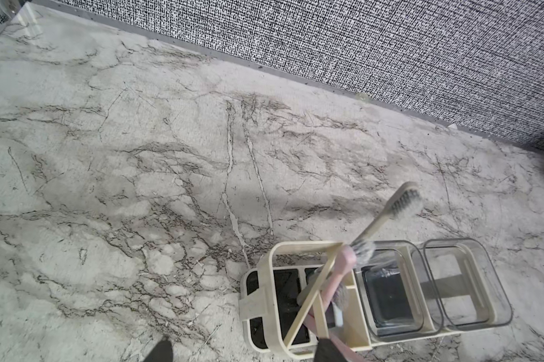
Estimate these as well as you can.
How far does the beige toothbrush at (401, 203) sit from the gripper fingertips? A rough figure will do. Around 121mm to the beige toothbrush at (401, 203).
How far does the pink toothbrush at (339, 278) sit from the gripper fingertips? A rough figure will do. Around 119mm to the pink toothbrush at (339, 278).
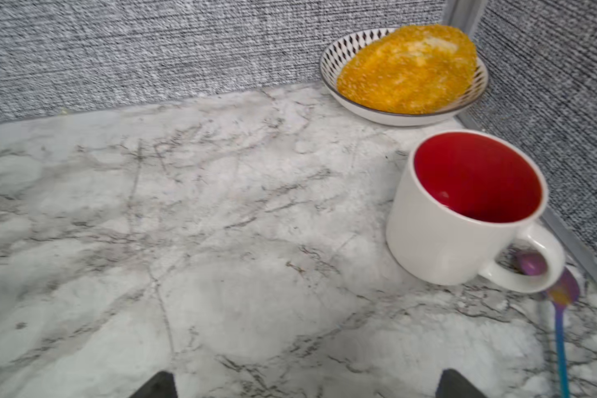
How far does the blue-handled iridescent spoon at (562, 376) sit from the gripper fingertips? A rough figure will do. Around 193mm to the blue-handled iridescent spoon at (562, 376).
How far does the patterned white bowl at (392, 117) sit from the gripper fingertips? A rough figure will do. Around 292mm to the patterned white bowl at (392, 117).
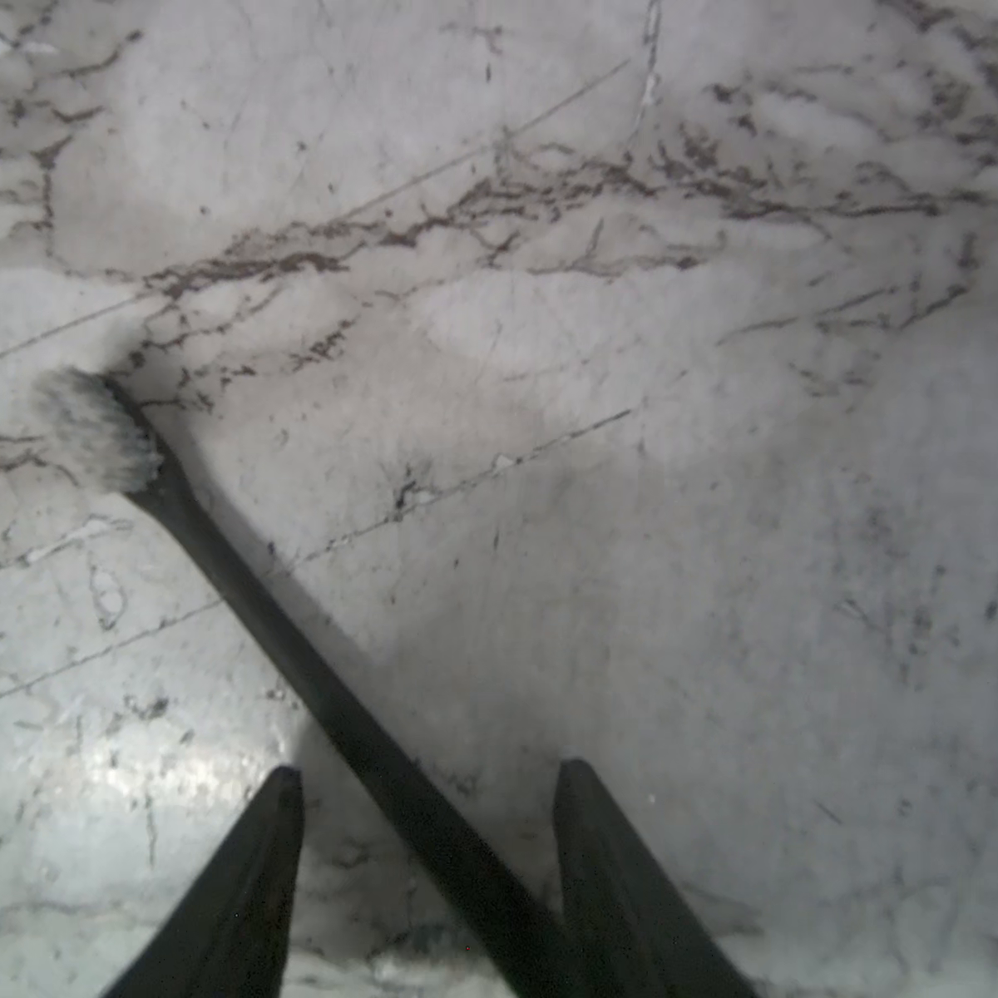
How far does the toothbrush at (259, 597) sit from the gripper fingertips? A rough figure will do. Around 44mm to the toothbrush at (259, 597).
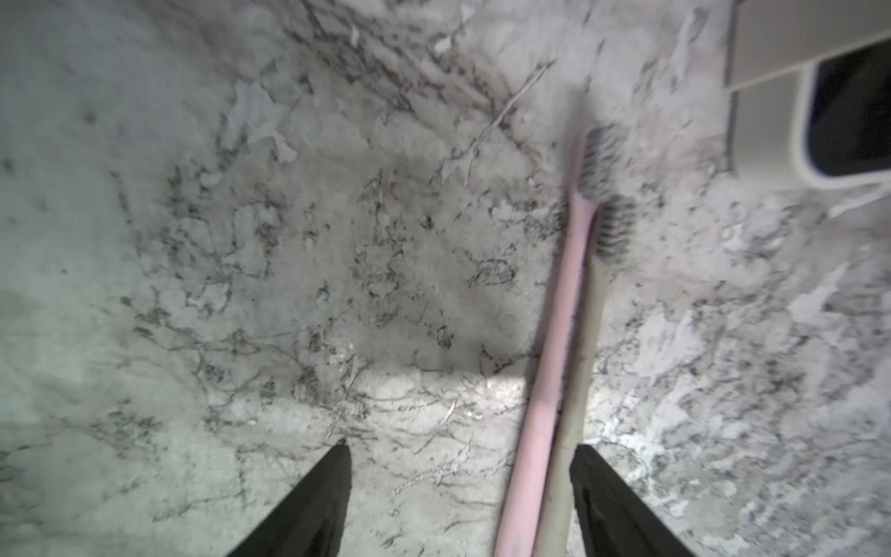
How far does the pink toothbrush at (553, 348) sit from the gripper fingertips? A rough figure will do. Around 47mm to the pink toothbrush at (553, 348).
